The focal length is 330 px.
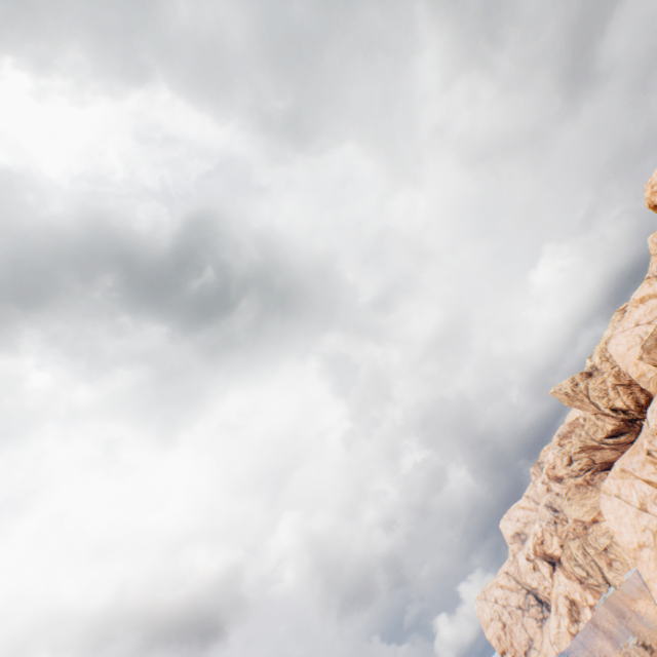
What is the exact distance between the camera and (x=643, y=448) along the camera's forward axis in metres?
35.4

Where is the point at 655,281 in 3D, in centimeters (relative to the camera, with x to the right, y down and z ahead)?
(4171, -596, 4191)

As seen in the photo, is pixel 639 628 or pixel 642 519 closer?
pixel 642 519

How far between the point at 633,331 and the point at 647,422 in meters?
15.1

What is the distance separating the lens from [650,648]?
61781 millimetres

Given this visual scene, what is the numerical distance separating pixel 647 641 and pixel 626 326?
68470 millimetres

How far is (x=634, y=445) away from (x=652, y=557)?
40.2ft

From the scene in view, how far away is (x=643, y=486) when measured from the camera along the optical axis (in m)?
37.2

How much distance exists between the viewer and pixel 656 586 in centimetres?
3619

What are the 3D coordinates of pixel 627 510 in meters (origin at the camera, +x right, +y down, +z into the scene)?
(35.84, 21.82, 39.34)

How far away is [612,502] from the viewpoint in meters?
41.5

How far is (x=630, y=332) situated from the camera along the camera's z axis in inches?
1726

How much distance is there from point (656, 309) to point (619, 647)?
8520cm

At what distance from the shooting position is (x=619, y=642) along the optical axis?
7638 cm

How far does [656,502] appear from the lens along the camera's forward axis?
118ft

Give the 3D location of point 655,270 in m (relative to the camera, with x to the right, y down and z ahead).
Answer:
(41.96, -7.44, 42.16)

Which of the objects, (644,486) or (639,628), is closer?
(644,486)

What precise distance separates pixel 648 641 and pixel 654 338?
74.2m

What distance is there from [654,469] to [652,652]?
57187 mm

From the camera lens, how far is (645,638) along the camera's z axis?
218 ft
